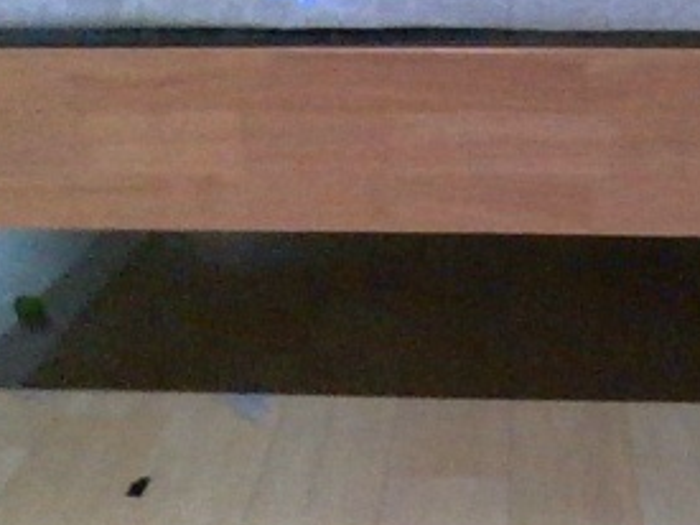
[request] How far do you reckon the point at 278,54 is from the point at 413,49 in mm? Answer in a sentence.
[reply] The vector from the point at 278,54 to the point at 413,49 has a length of 116 millimeters.
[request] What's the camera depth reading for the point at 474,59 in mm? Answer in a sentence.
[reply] The picture puts the point at 474,59 at a depth of 887 millimeters.
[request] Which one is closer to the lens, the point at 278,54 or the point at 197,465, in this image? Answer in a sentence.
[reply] The point at 278,54 and the point at 197,465 differ in depth, and the closer of them is the point at 278,54.
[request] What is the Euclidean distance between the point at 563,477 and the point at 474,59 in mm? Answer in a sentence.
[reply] The 3D distance between the point at 563,477 and the point at 474,59 comes to 419 millimeters.
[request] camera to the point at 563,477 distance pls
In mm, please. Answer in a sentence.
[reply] From the viewpoint of this photo, the point at 563,477 is 1001 millimeters away.
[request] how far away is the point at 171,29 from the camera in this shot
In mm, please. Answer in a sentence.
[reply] The range from the camera to the point at 171,29 is 964 millimeters.
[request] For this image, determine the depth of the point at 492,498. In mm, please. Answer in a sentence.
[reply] Along the camera's viewing axis, the point at 492,498 is 981 millimeters out.
